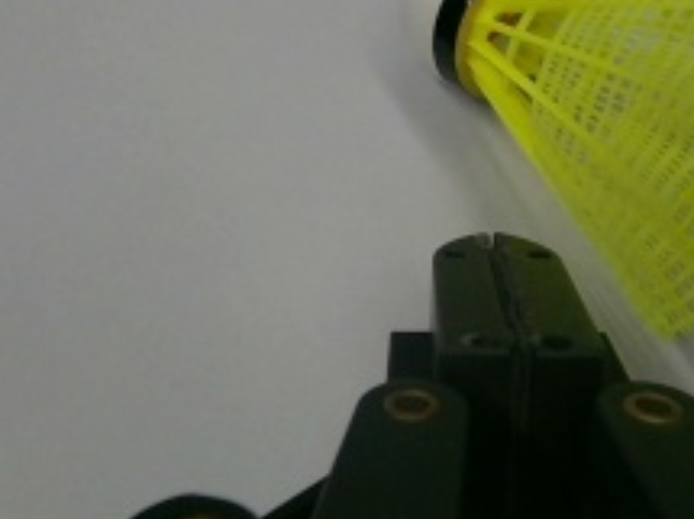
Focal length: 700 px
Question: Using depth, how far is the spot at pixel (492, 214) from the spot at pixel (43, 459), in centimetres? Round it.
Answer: 10

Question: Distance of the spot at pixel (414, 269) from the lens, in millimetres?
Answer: 133

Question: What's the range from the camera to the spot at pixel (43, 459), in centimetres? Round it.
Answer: 14

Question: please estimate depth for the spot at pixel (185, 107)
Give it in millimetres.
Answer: 157

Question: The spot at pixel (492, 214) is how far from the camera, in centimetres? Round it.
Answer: 13

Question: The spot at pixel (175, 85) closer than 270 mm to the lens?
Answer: Yes.

